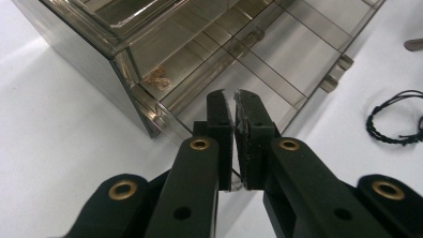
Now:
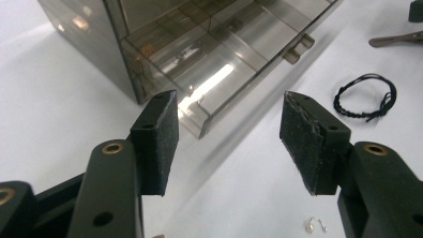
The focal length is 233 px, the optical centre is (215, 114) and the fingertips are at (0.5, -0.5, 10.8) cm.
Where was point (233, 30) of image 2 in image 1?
[253, 42]
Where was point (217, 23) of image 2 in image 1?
[237, 41]
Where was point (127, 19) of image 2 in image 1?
[139, 66]
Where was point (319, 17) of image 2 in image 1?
[360, 32]
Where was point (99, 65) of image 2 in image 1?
[102, 91]
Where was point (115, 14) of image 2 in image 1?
[124, 68]
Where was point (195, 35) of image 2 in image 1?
[217, 57]
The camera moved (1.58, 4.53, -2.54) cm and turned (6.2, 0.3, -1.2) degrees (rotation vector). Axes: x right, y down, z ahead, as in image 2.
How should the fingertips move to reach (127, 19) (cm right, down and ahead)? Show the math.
Same point in image 1: (139, 66)
Lens distortion: small
With the camera's turn undone = (139, 66) rotated by (-6.2, -0.3, 1.2) degrees = (140, 90)
Parallax in y = 90 − 19 = 71 px
Pixels from centre = 90 − 114 = -24 px
Depth = (focal length × move down − pixels from centre × move ahead) ÷ parallax = (233 × 4.53 − (-24) × (-2.54)) ÷ 71 = (1055.49 − 60.96) ÷ 71 = 994.53 ÷ 71 = 14.0 cm
Right of the camera = (x − centre x) × depth ÷ focal length = (127 − 215) × 14.0 ÷ 233 = -5.3 cm
Down from the camera = (y − centre y) × depth ÷ focal length = (19 − 114) × 14.0 ÷ 233 = -5.7 cm
Offset = (right, down, depth) − fingertips = (-5.3, -5.7, 14.0) − (0.5, -0.5, 10.8) = (-5.8, -5.2, 3.2) cm
Would closing now pinch that exact spot? no
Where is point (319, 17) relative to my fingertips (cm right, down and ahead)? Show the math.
Same point in image 1: (360, 32)
Lens distortion: small
With the camera's turn undone = (360, 32) rotated by (-6.2, -0.3, 1.2) degrees = (355, 63)
Parallax in y = 63 − 17 = 46 px
Pixels from centre = 63 − 114 = -51 px
Depth = (focal length × move down − pixels from centre × move ahead) ÷ parallax = (233 × 4.53 − (-51) × (-2.54)) ÷ 46 = (1055.49 − 129.54) ÷ 46 = 925.95 ÷ 46 = 20.1 cm
Right of the camera = (x − centre x) × depth ÷ focal length = (319 − 215) × 20.1 ÷ 233 = 9.0 cm
Down from the camera = (y − centre y) × depth ÷ focal length = (17 − 114) × 20.1 ÷ 233 = -8.4 cm
Offset = (right, down, depth) − fingertips = (9.0, -8.4, 20.1) − (0.5, -0.5, 10.8) = (8.5, -7.9, 9.3) cm
Would closing now pinch that exact spot? no
